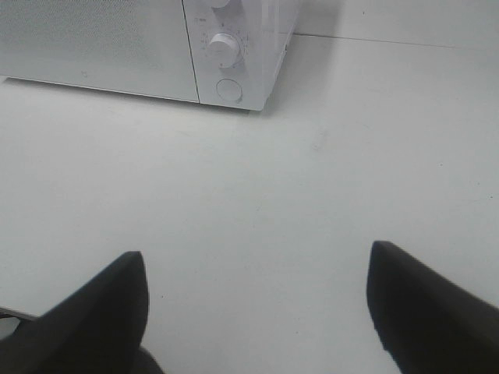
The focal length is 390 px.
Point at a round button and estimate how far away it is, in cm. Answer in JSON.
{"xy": [229, 91], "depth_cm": 52.0}
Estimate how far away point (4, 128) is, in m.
0.533
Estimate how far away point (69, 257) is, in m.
0.398
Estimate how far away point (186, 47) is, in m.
0.490
